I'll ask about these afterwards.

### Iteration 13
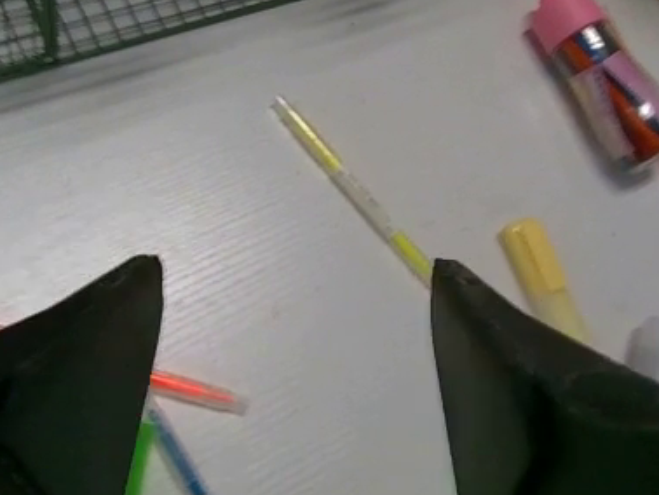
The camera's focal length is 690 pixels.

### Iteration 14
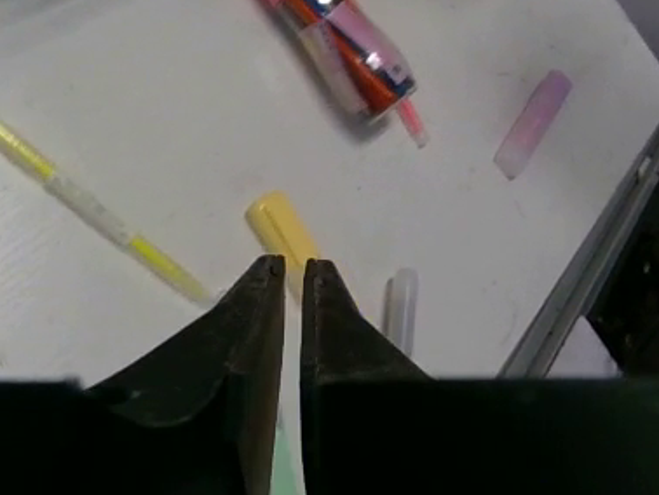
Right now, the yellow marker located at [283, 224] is 8.9 inches from the gripper tips.
